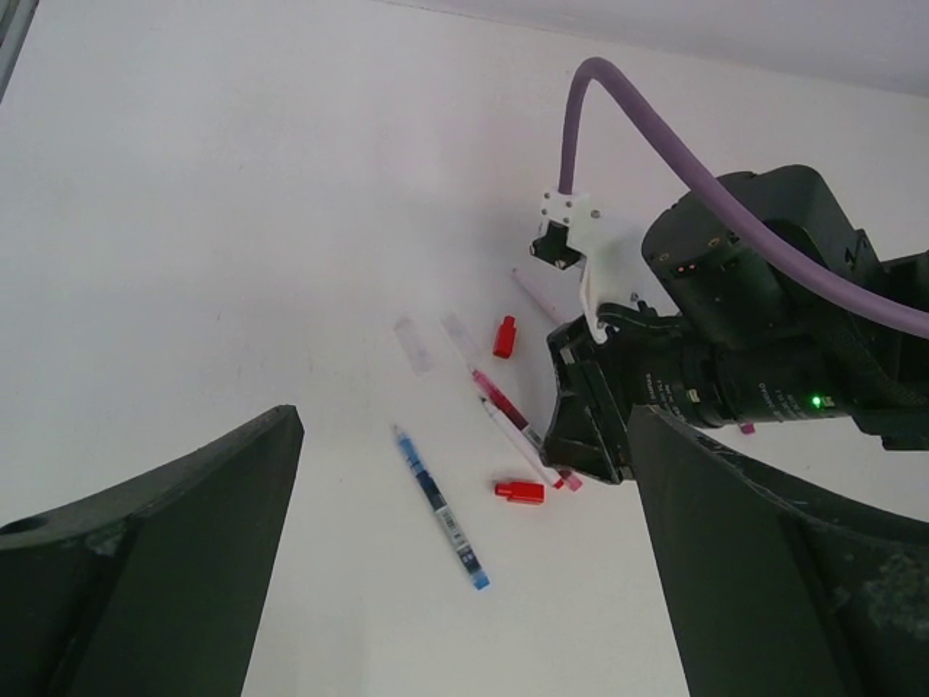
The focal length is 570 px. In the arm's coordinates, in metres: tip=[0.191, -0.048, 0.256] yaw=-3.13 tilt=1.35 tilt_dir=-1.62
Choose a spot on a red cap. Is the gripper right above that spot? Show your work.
Red cap: pixel (517, 492)
Spot straight below the gripper: (378, 549)
Offset right in the image: about 0.093 m
Offset up in the image: about 0.039 m
Image right, in the arm's axes = (cos(yaw), sin(yaw)) = (cos(-3.13), sin(-3.13)) = (-1.000, -0.012)
Image up, in the arm's axes = (-sin(yaw), cos(yaw)) = (0.012, -1.000)
Move = offset right * image right + offset up * image up = 0.093 * (-1.000, -0.012) + 0.039 * (0.012, -1.000) = (-0.093, -0.040) m
Target = tip + move = (0.191, -0.048) + (-0.093, -0.040) = (0.098, -0.088) m
Distance to move = sqrt((-0.093)^2 + (-0.040)^2) = 0.101 m
Lined up (within 0.02 m)? 0.101 >= 0.02, so no
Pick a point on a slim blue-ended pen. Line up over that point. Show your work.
Slim blue-ended pen: pixel (459, 543)
Spot straight below the gripper: (378, 549)
Offset right in the image: about 0.053 m
Offset up in the image: about 0.004 m
Image right, in the arm's axes = (cos(yaw), sin(yaw)) = (cos(-3.13), sin(-3.13)) = (-1.000, -0.012)
Image up, in the arm's axes = (-sin(yaw), cos(yaw)) = (0.012, -1.000)
Move = offset right * image right + offset up * image up = 0.053 * (-1.000, -0.012) + 0.004 * (0.012, -1.000) = (-0.053, -0.005) m
Target = tip + move = (0.191, -0.048) + (-0.053, -0.005) = (0.138, -0.053) m
Distance to move = sqrt((-0.053)^2 + (-0.005)^2) = 0.053 m
Lined up before moving (within 0.02 m)? 0.053 >= 0.02, so no
